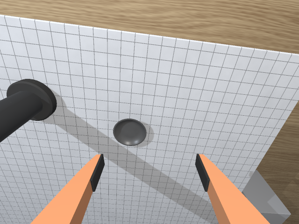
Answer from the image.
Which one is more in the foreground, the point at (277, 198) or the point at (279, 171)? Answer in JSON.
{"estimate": "point at (277, 198)"}
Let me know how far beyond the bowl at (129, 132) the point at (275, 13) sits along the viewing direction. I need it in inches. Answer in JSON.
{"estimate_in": 21}
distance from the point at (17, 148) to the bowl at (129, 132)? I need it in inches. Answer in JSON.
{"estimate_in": 12}
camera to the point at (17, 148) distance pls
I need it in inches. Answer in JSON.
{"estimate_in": 16}
